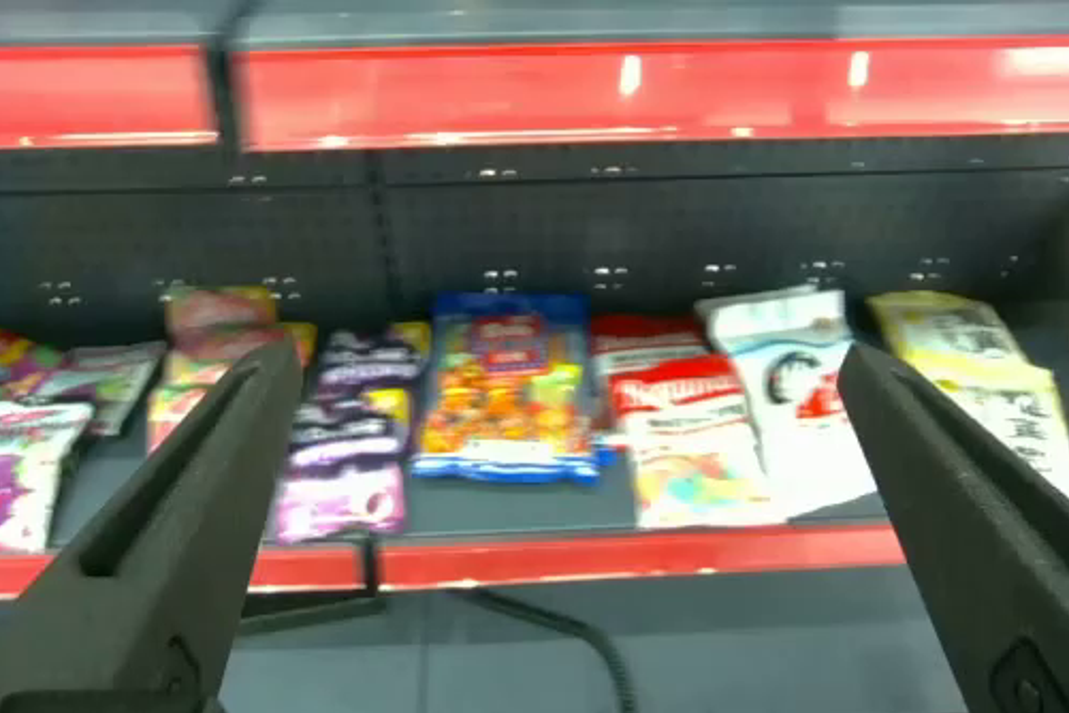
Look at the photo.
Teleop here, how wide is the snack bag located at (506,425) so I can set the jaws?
5.7 inches.

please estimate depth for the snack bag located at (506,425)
25.2 inches.

